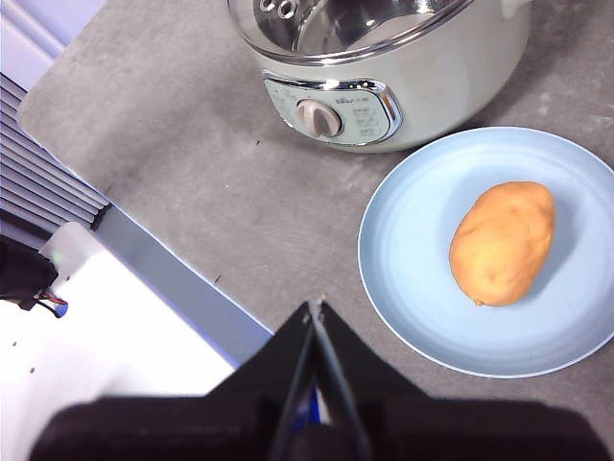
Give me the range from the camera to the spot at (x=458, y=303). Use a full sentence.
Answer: The spot at (x=458, y=303) appears at a camera distance of 33.7 cm.
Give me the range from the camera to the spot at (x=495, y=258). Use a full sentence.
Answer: The spot at (x=495, y=258) appears at a camera distance of 28.7 cm.
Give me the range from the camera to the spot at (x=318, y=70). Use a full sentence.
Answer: The spot at (x=318, y=70) appears at a camera distance of 31.9 cm.
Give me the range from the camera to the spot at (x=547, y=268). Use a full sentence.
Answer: The spot at (x=547, y=268) appears at a camera distance of 32.4 cm.
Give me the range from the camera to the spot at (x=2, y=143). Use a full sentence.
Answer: The spot at (x=2, y=143) appears at a camera distance of 134.4 cm.
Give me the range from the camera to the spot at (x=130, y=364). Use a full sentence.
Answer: The spot at (x=130, y=364) appears at a camera distance of 43.8 cm.
